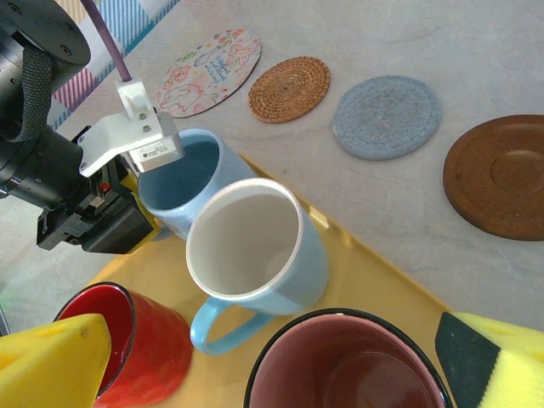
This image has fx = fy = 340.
In this image, the depth of the pink cup located at column 348, row 370 is roughly 9.4 in.
Comparing the point at column 53, row 21 and the point at column 76, row 223, the smaller distance from the camera belongs to the point at column 53, row 21.
The camera sees the point at column 469, row 164 at a depth of 10.8 in.
In camera coordinates, the blue cup located at column 183, row 182 has a depth of 13.8 in.
Looking at the point at column 402, row 300 and the point at column 398, row 152, the one further back is the point at column 398, row 152.
Of the point at column 327, row 116 and the point at column 32, row 158, the more distant from the viewpoint is the point at column 327, row 116.
